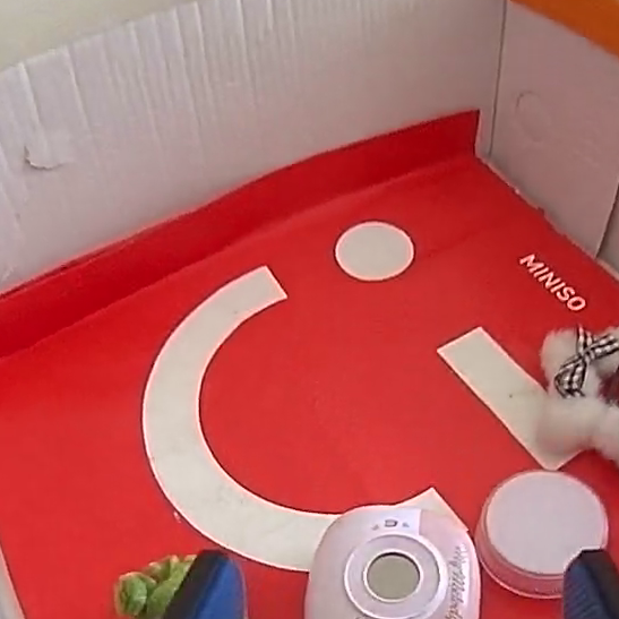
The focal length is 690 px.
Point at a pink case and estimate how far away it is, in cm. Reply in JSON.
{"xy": [390, 611], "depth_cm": 16.8}
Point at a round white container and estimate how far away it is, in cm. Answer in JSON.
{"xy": [543, 532], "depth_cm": 19.7}
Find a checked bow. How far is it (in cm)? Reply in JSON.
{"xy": [578, 369], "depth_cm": 22.7}
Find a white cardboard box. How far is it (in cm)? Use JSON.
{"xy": [175, 91], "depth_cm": 22.3}
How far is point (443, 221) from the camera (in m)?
0.297
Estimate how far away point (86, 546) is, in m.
0.202
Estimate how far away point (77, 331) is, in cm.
25.1
